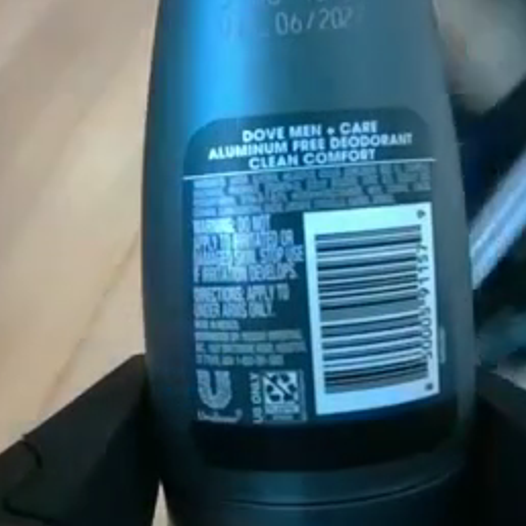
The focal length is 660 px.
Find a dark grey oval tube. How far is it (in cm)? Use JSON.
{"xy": [306, 278], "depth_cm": 7.7}
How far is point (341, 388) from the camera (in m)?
0.078
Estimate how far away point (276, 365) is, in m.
0.078
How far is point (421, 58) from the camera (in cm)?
8.2
